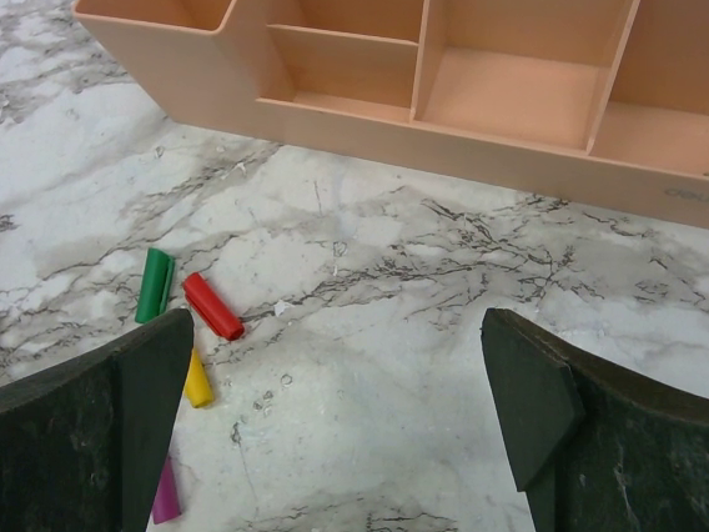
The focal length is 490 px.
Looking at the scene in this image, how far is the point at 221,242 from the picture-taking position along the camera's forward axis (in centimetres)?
27.6

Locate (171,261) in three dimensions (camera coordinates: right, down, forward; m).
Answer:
(-0.101, -0.002, 0.273)

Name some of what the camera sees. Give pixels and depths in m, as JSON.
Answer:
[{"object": "pen caps", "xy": [212, 306], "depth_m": 0.253}]

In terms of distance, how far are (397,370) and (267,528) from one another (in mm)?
93

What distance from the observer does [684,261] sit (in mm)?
226

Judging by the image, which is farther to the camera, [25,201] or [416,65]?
[25,201]

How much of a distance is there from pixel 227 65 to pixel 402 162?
100mm

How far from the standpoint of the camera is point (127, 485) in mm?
106

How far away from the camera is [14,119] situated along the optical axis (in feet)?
1.109

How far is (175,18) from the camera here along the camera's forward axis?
0.945ft

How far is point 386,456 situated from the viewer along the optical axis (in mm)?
226

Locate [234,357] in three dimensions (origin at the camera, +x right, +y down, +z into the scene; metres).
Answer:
(-0.062, 0.047, 0.254)

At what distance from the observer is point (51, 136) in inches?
12.84

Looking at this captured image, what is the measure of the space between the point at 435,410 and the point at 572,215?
117mm

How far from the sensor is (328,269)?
259 millimetres

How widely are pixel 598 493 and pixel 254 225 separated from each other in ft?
0.741

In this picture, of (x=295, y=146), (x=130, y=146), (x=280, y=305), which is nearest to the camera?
(x=280, y=305)

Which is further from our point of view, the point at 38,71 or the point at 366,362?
the point at 38,71
